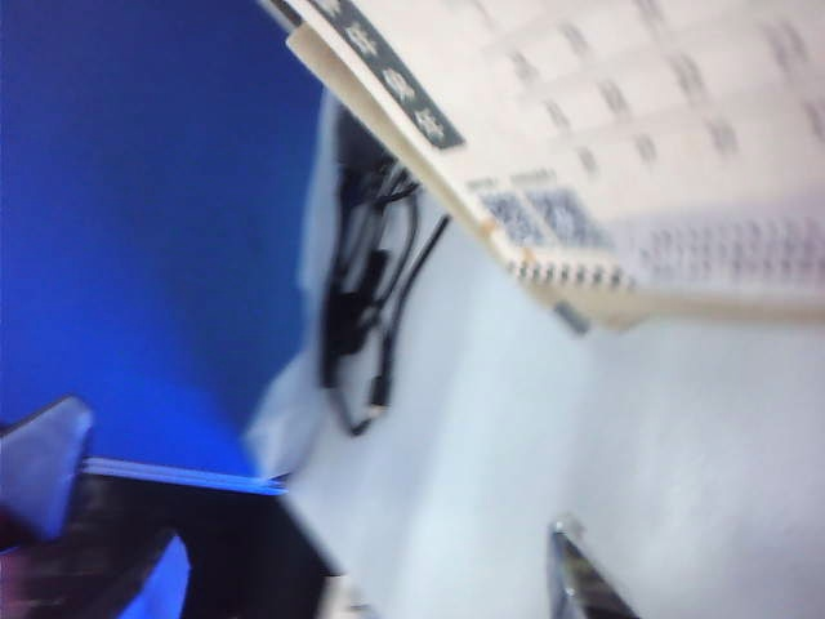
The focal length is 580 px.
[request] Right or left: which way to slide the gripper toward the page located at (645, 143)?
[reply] right
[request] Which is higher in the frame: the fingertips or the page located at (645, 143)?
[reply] the page located at (645, 143)
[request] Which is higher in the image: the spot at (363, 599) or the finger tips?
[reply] the finger tips
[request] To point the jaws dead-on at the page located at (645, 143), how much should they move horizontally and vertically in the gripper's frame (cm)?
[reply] 4 to the right, 5 up
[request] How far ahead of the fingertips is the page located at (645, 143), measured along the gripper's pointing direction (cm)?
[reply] 3
